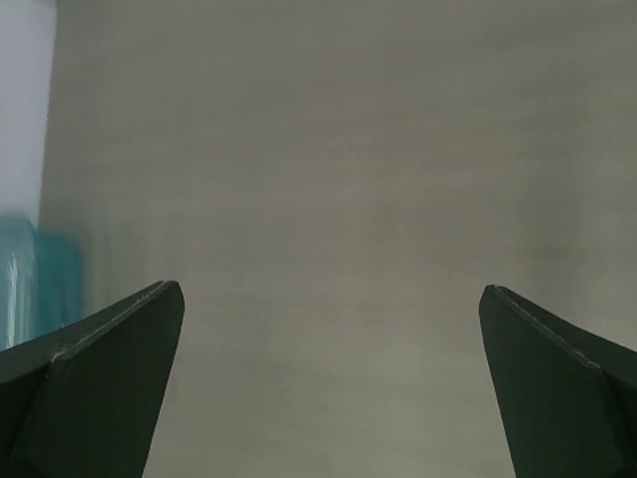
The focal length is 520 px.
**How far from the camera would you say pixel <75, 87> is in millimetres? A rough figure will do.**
Approximately 740 mm

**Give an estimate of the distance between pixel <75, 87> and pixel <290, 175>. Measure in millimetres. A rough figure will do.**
Approximately 437 mm

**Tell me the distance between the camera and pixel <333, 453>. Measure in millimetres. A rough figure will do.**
Approximately 434 mm

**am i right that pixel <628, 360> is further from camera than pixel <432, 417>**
No

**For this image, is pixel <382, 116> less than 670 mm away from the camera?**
Yes

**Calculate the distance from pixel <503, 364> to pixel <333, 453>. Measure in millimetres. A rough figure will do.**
Approximately 340 mm

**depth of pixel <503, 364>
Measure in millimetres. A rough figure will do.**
Approximately 129 mm

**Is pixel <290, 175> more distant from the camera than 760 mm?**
No

